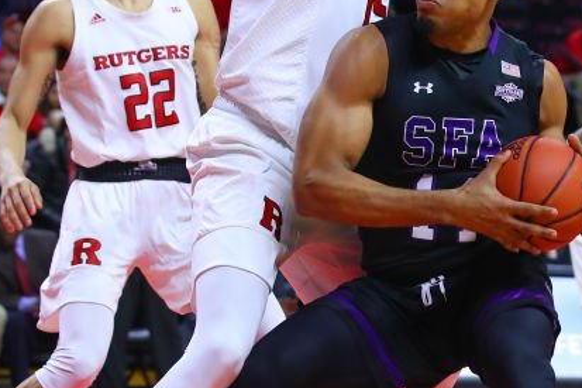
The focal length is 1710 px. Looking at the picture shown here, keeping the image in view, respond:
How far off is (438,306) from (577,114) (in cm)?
1080

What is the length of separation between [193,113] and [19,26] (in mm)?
7983

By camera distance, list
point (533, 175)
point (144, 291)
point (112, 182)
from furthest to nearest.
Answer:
point (144, 291) > point (112, 182) > point (533, 175)

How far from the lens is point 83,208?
5.56 meters

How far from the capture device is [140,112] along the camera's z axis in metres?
5.74

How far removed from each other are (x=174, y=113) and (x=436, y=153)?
4.99 ft

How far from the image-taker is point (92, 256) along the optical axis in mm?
5471

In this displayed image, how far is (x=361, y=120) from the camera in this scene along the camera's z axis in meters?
4.42

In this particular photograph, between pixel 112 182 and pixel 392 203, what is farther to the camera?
pixel 112 182

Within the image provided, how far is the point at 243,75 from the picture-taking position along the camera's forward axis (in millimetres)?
4744

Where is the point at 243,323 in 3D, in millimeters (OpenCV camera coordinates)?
(-123, 336, 4455)

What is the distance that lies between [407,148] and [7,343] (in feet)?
26.2

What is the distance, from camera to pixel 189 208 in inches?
222

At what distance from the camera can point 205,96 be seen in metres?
6.06

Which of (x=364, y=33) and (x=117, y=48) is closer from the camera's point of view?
(x=364, y=33)

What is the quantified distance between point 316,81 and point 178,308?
3.78 ft

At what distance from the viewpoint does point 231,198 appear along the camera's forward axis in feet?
15.1

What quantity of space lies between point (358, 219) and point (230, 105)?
2.22 ft

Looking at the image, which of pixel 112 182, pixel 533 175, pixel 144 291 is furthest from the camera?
pixel 144 291

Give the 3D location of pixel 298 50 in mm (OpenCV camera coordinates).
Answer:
(20, -396, 4739)

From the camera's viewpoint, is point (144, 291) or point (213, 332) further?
point (144, 291)

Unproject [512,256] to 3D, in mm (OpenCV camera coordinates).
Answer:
(578, 162, 4447)

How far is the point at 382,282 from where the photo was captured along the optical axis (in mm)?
4486
